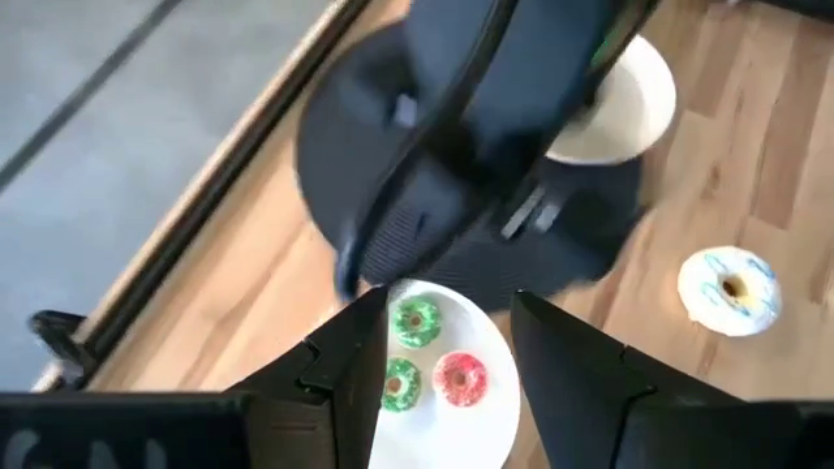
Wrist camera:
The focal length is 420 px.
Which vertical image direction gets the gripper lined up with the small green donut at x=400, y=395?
down

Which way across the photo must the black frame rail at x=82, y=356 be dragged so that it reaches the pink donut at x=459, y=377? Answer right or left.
right

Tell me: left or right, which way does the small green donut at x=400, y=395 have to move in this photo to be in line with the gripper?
right

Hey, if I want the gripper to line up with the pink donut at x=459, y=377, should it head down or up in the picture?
down

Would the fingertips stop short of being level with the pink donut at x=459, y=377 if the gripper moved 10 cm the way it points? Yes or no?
yes

